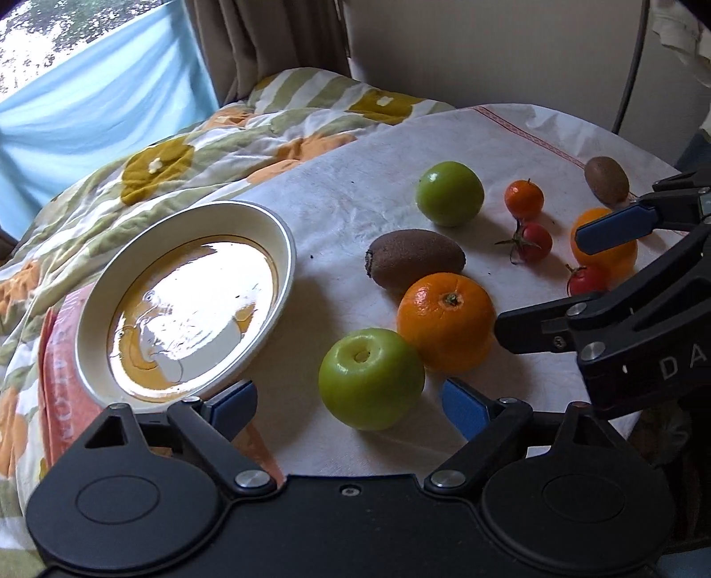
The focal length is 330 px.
distance from camera to the plate @ (x=285, y=240)? Reply in plain English.
Close to 9.0 inches.
distance from camera to the cloth @ (x=365, y=200)? Reply in plain English.
Close to 11.9 inches.
distance from camera to the surface at (x=347, y=262)? Reply in plain English.
Close to 10.0 inches.
distance from camera to the surface at (x=147, y=291)? Reply in plain English.
Close to 10.1 inches.
distance from camera to the surface at (x=609, y=320)? Reply in plain English.
Close to 2.8 inches.
distance from camera to the surface at (x=191, y=93)? Reply in plain English.
Close to 43.7 inches.
